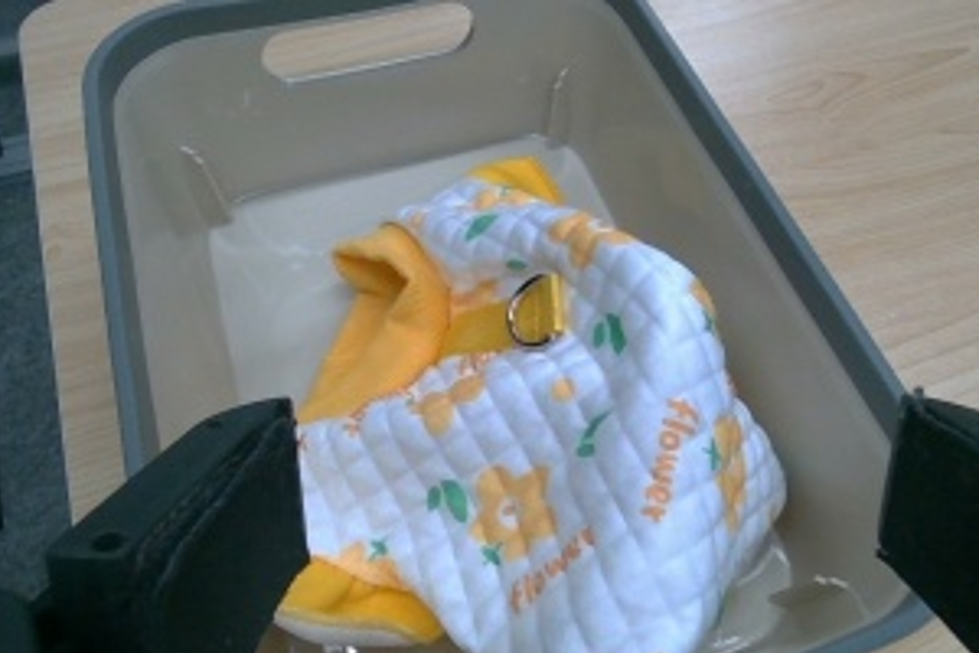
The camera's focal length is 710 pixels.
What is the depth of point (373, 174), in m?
0.324
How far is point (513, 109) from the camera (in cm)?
32.1
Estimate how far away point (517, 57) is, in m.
0.299
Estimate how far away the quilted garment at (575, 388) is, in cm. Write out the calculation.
Real span ≈ 12.2 cm
Edge pixels: (451, 638), (647, 247)
Apparent span = √((647 − 451)² + (638 − 247)²) = 437 px
Distance from the camera = focal length × real span ÷ apparent span = 710 × 12.2 ÷ 437 = 19.8 cm
